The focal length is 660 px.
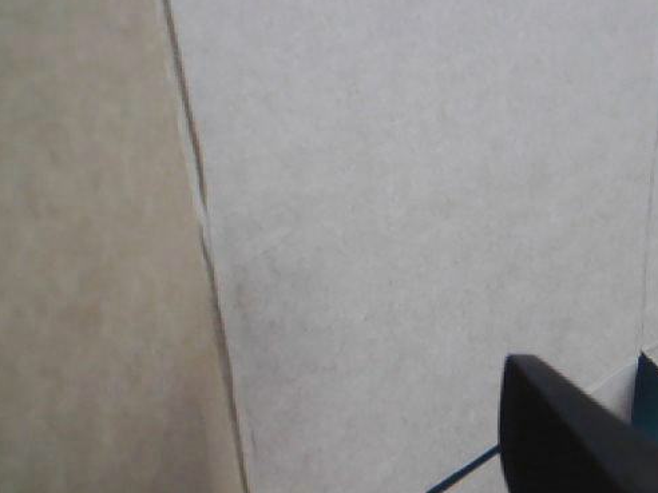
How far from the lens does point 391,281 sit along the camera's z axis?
10.97 inches

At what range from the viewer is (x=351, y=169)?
0.819 feet

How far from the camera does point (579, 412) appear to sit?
3.73 inches

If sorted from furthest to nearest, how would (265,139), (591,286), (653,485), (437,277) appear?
(591,286) > (437,277) > (265,139) > (653,485)

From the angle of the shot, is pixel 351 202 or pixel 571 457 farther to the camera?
pixel 351 202

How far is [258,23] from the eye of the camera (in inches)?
8.30

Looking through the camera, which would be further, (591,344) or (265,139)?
(591,344)

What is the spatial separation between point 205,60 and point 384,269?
115 mm

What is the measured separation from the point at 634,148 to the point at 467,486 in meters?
0.203

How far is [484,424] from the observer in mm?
348

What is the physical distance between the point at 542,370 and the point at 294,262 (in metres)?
0.144

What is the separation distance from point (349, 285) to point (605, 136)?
17.1 cm

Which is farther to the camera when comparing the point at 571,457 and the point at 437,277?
the point at 437,277

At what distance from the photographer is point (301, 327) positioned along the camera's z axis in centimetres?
25.6

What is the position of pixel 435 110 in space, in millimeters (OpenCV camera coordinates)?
(43, -55, 267)

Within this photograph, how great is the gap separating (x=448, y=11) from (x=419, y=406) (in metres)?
0.175

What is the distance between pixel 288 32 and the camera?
0.218 metres

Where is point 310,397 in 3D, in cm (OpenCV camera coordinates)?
(-0.7, 6.1, 26.9)

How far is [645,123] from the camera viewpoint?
0.361 metres

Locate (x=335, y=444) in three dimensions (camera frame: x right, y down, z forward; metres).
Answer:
(0.003, 0.084, 0.283)

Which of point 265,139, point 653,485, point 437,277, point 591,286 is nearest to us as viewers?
point 653,485

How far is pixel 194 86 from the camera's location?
20.4 centimetres

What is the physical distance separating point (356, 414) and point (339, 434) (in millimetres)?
11
